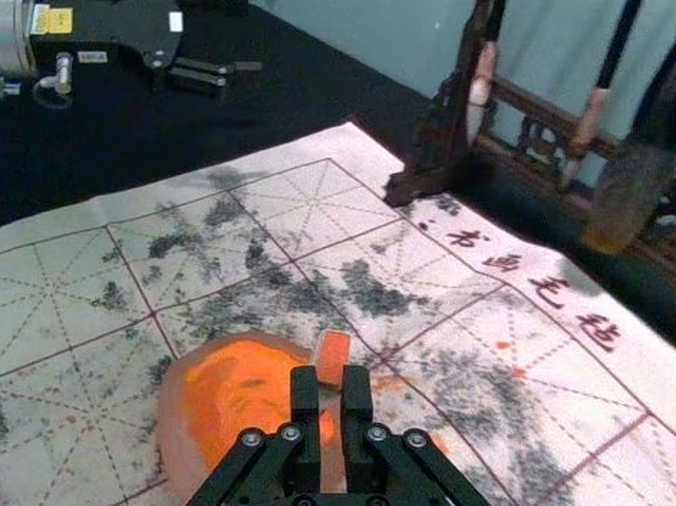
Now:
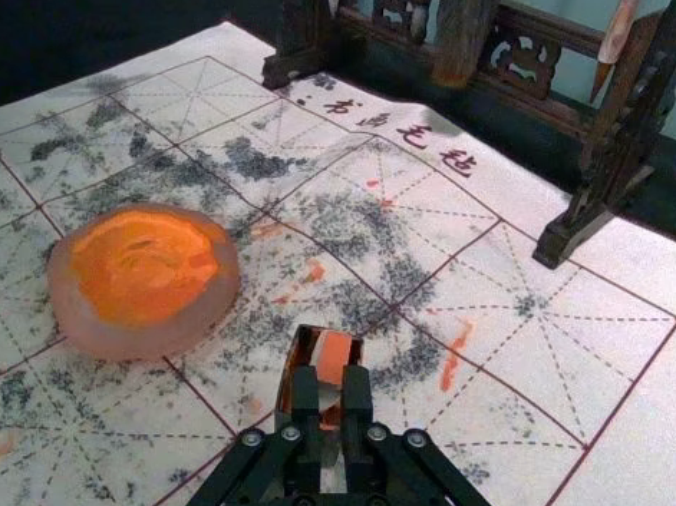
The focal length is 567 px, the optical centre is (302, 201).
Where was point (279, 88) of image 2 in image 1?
[400, 206]
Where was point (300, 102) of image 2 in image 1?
[422, 226]
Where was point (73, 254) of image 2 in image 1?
[186, 383]
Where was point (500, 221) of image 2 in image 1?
[648, 415]
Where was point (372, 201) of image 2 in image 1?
[502, 368]
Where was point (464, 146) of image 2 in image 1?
[605, 311]
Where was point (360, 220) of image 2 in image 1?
[489, 390]
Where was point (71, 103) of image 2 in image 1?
[190, 196]
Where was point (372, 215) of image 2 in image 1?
[502, 386]
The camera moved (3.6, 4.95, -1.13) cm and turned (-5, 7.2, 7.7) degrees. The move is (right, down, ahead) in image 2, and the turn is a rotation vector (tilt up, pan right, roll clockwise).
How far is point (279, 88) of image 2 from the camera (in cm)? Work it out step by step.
Match in image 1: (400, 206)
Lens distortion: small
With the camera's turn undone = (400, 206) rotated by (5, -7.2, -7.7) degrees = (325, 148)
Shift in y = 148 - 88 = 60 px
Pixels from centre = 148 - 201 = -53 px
Depth = (focal length × move down - pixels from centre × move ahead) / shift = (567 × 4.95 - (-53) × (-1.13)) / 60 = (2806.65 - 59.89) / 60 = 2746.76 / 60 = 45.8 cm
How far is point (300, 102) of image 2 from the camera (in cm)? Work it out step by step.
Match in image 1: (422, 226)
Lens distortion: small
With the camera's turn undone = (422, 226) rotated by (5, -7.2, -7.7) degrees = (348, 165)
Shift in y = 165 - 102 = 63 px
Pixels from centre = 165 - 201 = -36 px
Depth = (focal length × move down - pixels from centre × move ahead) / shift = (567 × 4.95 - (-36) × (-1.13)) / 63 = (2806.65 - 40.68) / 63 = 2765.97 / 63 = 43.9 cm
